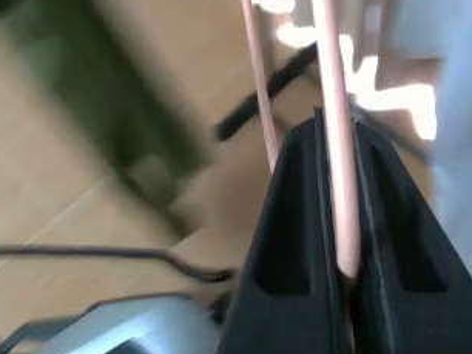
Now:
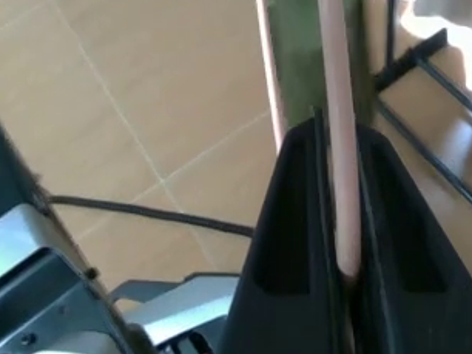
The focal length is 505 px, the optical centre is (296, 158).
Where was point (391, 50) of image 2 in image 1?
[271, 62]
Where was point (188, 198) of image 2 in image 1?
[88, 230]
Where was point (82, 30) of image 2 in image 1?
out of view
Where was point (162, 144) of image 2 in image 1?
[54, 179]
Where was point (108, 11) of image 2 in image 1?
out of view
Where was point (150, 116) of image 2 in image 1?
[38, 153]
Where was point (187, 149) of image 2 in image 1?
[81, 181]
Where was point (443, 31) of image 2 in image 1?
[319, 39]
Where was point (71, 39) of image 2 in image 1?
out of view
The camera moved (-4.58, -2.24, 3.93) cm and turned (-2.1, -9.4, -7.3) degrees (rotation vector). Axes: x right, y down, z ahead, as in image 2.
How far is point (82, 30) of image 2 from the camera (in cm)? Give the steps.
In image 1: out of view, so can't triangulate
Depth ≈ 147.5 cm
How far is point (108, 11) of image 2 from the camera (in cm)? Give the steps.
In image 1: out of view, so can't triangulate
Depth ≈ 149.0 cm
